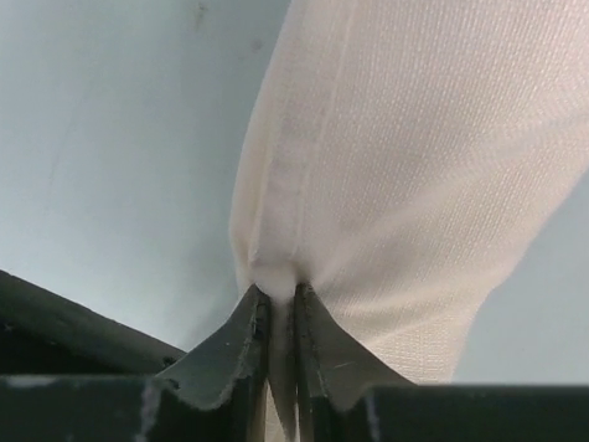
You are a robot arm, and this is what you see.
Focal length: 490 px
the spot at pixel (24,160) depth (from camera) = 13 centimeters
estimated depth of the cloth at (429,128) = 13 centimeters
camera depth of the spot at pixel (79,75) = 13 centimeters
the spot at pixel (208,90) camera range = 13 centimeters
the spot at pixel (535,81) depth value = 12 centimeters
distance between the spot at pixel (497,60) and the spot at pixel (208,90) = 7 centimeters
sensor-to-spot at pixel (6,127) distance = 13 centimeters
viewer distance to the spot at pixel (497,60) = 12 centimeters
